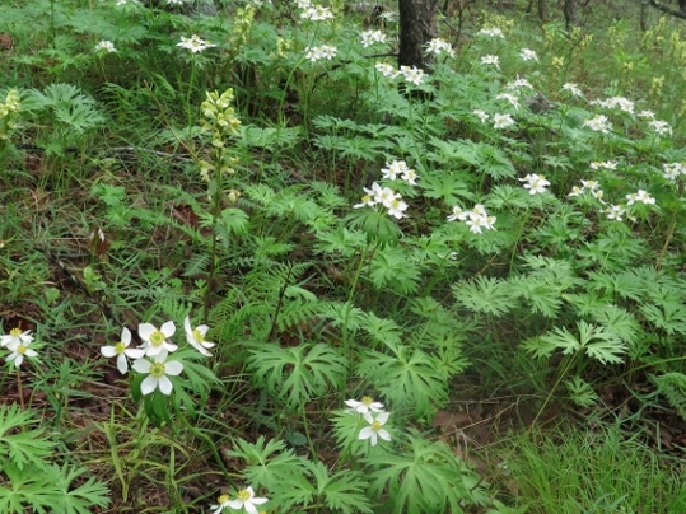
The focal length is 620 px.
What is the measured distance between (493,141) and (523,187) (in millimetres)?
515

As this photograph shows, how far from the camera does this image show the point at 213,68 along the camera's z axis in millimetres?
3827

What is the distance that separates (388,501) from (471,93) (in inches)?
113

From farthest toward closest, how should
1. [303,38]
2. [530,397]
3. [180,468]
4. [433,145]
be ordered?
[303,38], [433,145], [530,397], [180,468]

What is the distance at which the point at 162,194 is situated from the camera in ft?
10.8

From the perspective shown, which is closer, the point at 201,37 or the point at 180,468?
the point at 180,468

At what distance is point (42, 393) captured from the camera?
2.37 meters

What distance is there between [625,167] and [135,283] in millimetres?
2818

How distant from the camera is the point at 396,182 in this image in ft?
9.10

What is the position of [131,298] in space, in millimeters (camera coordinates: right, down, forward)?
(-885, 165, 2710)

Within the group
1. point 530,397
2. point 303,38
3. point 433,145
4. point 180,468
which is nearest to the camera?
point 180,468

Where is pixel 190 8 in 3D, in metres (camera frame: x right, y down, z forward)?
(-1.10, -1.80, 4.40)

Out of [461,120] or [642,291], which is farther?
[461,120]

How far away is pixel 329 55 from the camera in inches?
141

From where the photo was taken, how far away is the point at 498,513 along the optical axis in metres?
1.99

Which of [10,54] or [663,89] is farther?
[663,89]

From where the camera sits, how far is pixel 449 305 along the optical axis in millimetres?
2913

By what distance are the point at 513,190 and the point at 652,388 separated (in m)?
1.10

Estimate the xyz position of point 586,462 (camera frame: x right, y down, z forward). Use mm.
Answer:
(871, 727, 2250)

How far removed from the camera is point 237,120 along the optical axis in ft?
6.78

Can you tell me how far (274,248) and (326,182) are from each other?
77 centimetres

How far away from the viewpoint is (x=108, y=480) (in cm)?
213

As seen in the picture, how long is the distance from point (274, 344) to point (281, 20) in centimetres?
399
